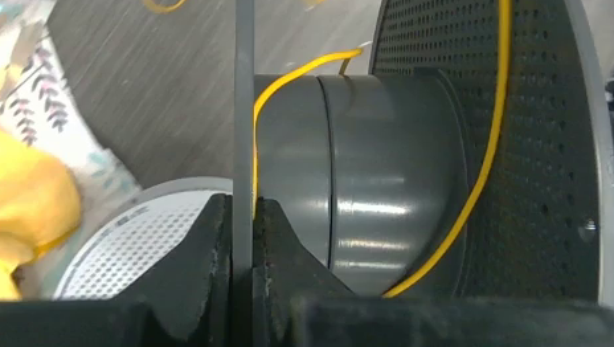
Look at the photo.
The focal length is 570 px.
the spot at (x=355, y=23) camera distance = 43.5 cm
camera-to-spot at (x=52, y=262) distance = 39.6 cm
camera-to-spot at (x=347, y=323) distance = 3.4 cm
